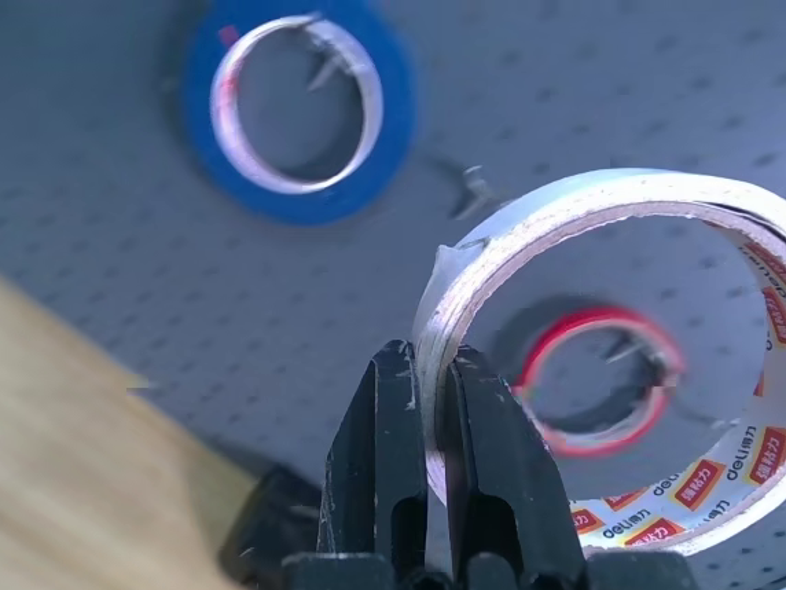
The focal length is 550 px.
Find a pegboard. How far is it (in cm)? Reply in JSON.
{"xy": [250, 319], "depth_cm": 33.9}
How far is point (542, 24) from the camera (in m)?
0.247
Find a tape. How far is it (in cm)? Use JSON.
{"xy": [345, 26], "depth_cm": 25.1}
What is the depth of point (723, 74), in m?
0.245
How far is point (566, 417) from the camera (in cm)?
33.5
